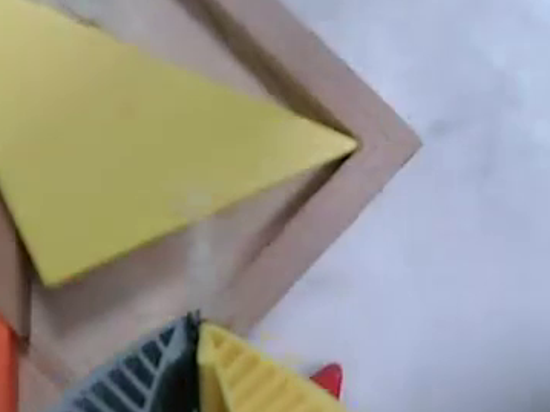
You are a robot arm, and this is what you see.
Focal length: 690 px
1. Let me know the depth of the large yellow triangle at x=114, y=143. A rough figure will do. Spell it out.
Fourteen centimetres.
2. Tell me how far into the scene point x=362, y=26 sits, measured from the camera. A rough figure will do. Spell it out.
Sixteen centimetres.
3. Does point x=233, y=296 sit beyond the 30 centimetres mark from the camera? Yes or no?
No.
